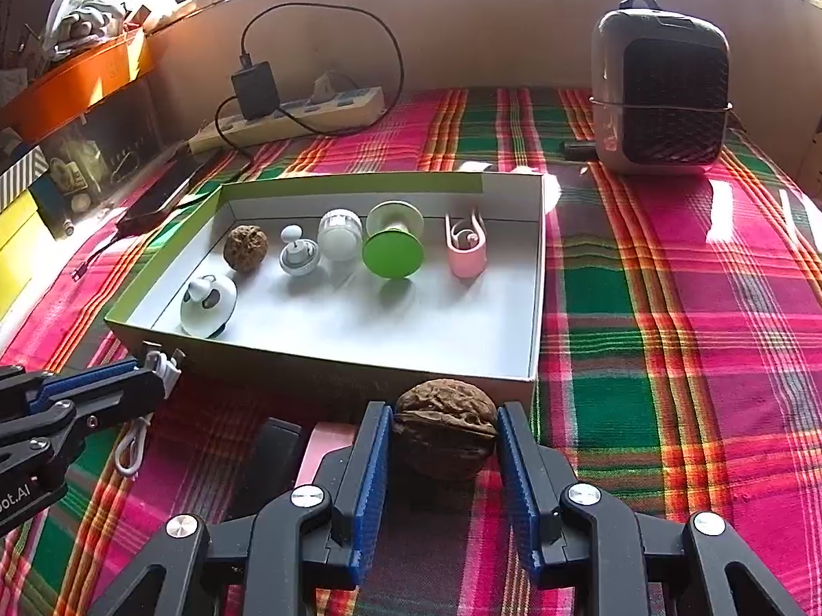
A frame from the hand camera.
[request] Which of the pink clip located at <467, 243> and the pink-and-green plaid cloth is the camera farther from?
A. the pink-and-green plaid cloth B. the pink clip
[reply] B
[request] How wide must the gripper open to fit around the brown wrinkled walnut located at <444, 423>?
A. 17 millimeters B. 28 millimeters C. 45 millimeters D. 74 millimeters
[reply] B
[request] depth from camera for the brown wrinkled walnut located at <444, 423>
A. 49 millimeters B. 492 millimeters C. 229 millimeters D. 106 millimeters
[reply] D
